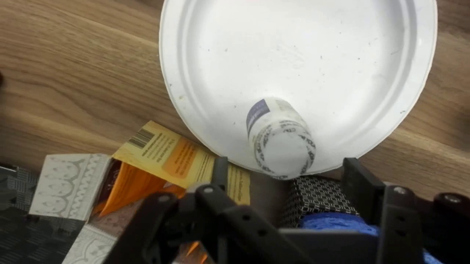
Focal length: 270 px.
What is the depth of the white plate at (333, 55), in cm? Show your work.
True size ≈ 21.1 cm
Opposite edges: (166, 86), (423, 86)
Size in the image = 423 - 166 = 257 px
Distance = focal length * true size / size in the image = 270 * 21.1 / 257 = 22.2 cm
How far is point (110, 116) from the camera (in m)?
0.263
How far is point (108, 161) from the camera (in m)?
0.189
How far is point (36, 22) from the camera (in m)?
0.236
